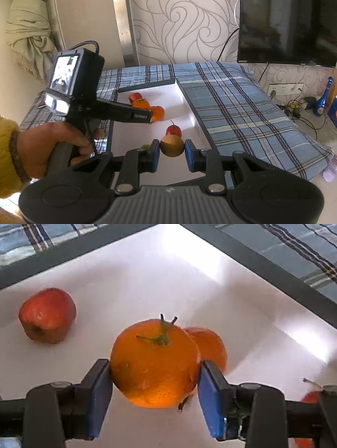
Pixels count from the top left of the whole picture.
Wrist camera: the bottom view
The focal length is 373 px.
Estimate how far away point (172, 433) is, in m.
0.180
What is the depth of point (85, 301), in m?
0.247
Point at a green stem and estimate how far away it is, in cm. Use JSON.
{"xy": [163, 335], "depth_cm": 14.1}
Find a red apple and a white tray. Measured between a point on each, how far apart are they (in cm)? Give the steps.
Red apple: at (47, 315), depth ≈ 21.0 cm
White tray: at (256, 264), depth ≈ 23.5 cm
Offset in the image plane ≈ 13.2 cm
Depth offset = 23.5 - 21.0 = 2.5 cm
Straight-line distance = √(offset in the image plane² + depth offset²) = √(13.2² + 2.5²) = 13.4 cm
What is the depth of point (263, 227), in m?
0.332
